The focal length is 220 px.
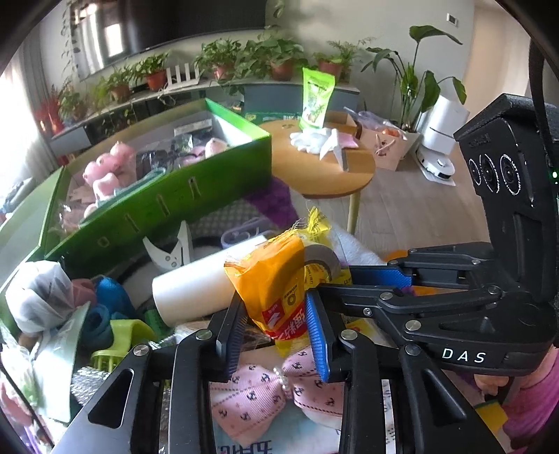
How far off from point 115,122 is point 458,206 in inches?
100.16

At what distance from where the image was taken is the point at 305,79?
0.518 m

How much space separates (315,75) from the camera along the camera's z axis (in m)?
0.468

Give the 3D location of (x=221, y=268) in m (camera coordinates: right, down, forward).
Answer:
(-0.040, 0.021, 0.148)

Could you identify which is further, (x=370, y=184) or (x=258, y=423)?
(x=370, y=184)

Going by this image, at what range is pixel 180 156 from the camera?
0.867 feet

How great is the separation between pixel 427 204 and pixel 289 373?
51.66 inches

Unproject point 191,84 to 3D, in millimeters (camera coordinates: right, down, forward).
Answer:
(-540, -967, 1014)

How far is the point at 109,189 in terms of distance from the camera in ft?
0.573

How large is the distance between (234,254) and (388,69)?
1.609m

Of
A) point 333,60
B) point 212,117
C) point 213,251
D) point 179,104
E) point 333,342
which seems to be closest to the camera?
point 333,342

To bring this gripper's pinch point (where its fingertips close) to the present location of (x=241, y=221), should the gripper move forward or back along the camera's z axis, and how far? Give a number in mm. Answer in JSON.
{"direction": "forward", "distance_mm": 94}

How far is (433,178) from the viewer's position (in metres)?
1.194

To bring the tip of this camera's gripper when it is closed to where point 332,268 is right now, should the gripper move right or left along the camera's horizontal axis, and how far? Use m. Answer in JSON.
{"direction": "right", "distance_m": 0.034}

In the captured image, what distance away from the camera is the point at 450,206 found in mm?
1055

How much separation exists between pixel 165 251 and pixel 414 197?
128.8 centimetres

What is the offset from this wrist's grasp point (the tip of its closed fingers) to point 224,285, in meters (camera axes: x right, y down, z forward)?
(-0.038, -0.002, 0.014)

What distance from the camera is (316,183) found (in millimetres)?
446

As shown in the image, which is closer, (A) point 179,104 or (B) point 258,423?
(B) point 258,423

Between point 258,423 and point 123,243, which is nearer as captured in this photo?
point 258,423

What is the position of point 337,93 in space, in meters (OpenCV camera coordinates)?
(0.345, -0.852, 1.017)

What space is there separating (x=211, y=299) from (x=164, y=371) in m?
0.081

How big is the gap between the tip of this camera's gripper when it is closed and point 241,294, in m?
0.031

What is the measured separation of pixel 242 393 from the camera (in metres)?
0.093

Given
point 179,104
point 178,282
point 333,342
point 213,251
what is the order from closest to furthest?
point 333,342 → point 178,282 → point 213,251 → point 179,104

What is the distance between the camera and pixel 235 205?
9.37 inches

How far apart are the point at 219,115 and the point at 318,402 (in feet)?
1.189
